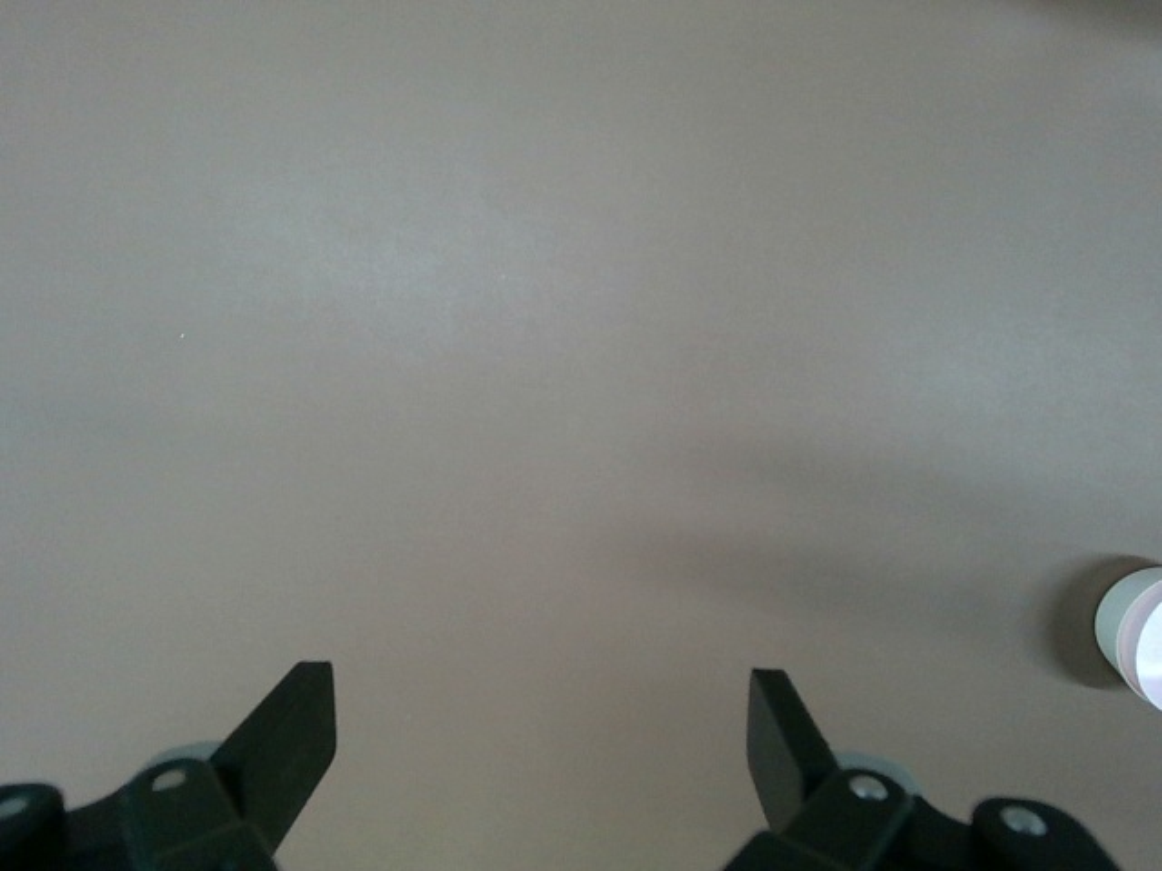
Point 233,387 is 0.0 cm above the table.
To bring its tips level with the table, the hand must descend 44.6 cm.
